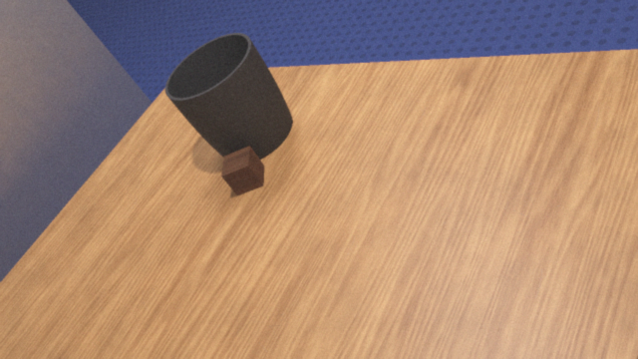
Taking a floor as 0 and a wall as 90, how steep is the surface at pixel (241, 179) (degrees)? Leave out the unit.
90
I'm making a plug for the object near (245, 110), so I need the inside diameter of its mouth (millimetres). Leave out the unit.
113
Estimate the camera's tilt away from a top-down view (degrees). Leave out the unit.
52
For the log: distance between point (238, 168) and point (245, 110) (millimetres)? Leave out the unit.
68
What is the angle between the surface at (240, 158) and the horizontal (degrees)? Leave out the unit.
0
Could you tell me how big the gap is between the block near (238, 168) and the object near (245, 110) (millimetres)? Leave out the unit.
10
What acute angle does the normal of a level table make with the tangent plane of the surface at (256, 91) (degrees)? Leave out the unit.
2
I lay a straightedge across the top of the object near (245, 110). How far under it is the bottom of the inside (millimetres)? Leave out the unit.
113
